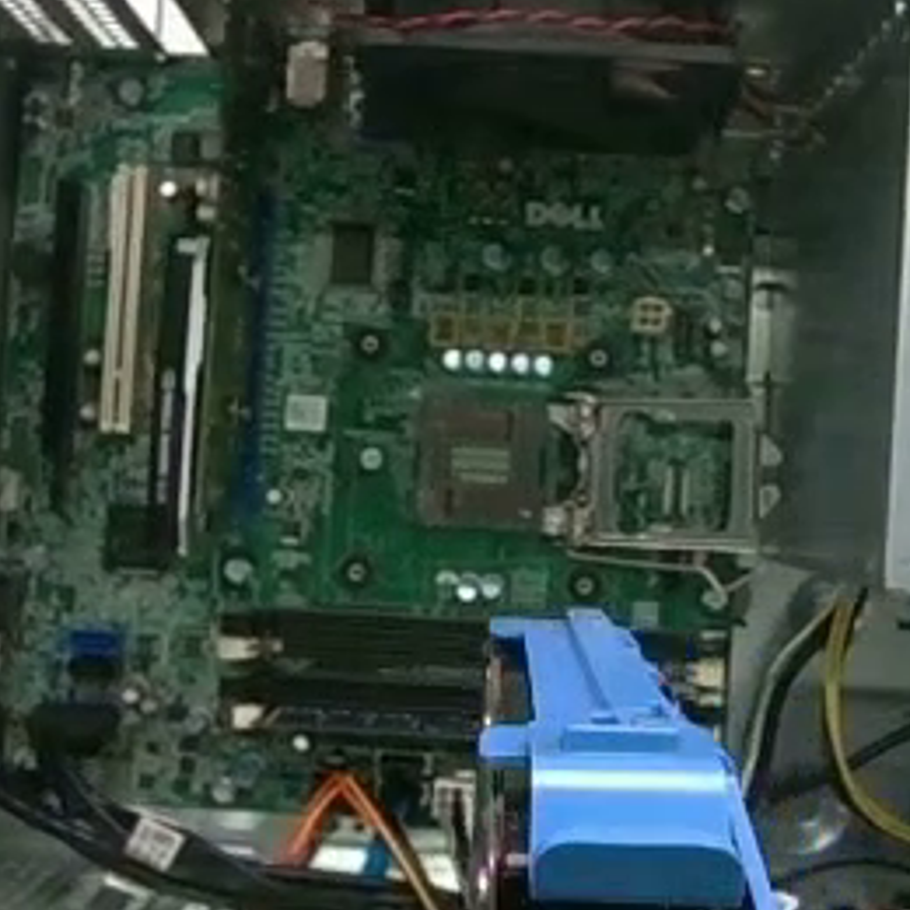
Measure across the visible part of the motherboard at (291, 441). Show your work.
Real size: about 24.7 cm
Edge pixels: (2, 419), (762, 478)
Apparent size = sqrt((762 - 2)^2 + (478 - 419)^2) = 762 px
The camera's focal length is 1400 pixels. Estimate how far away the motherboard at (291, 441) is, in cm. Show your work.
Distance from the camera = focal length * real size / apparent size = 1400 * 24.7 / 762 = 45.4 cm
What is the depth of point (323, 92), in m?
0.44
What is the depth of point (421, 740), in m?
0.44
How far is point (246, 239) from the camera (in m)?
0.42
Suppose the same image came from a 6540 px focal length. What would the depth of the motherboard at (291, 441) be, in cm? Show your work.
Distance from the camera = focal length * real size / apparent size = 6540 * 24.7 / 762 = 212.0 cm
